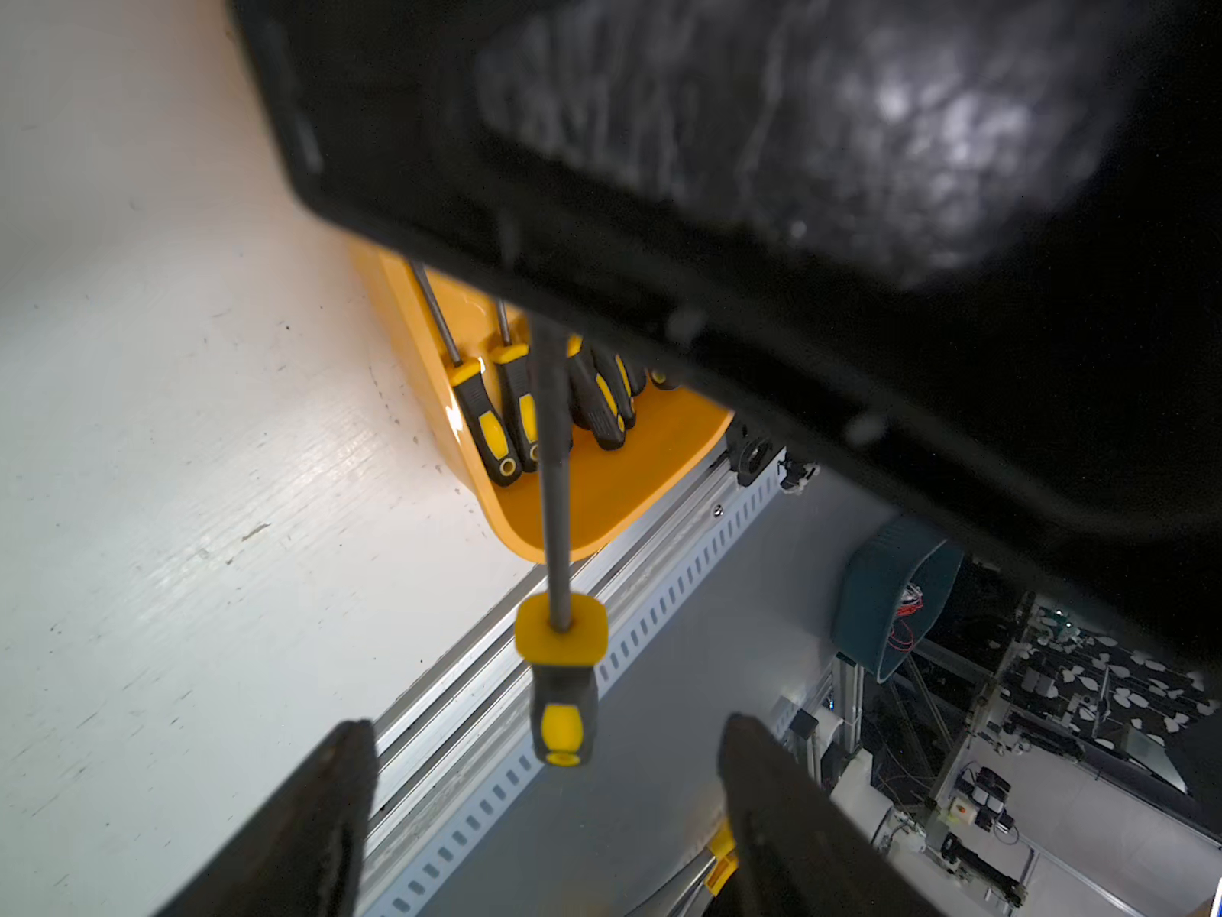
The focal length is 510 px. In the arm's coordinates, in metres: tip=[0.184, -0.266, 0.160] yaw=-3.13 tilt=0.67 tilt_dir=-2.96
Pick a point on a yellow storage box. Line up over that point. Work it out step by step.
Yellow storage box: pixel (621, 483)
Going straight down, the gripper lands at: (322, 475)
Offset right in the image ≈ 0.118 m
Offset up in the image ≈ -0.017 m
Image right, in the arm's axes = (cos(yaw), sin(yaw)) = (cos(-3.13), sin(-3.13)) = (-1.000, -0.012)
Image up, in the arm's axes = (-sin(yaw), cos(yaw)) = (0.012, -1.000)
Move = offset right × image right + offset up × image up = 0.118 × (-1.000, -0.012) + (-0.017) × (0.012, -1.000) = (-0.118, 0.016) m
Target = tip + move = (0.184, -0.266) + (-0.118, 0.016) = (0.066, -0.250) m
Length of the move = √((-0.118)² + 0.016²) = 0.119 m
Lined up to begin with (within 0.02 m)? 0.119 ≥ 0.02, so no
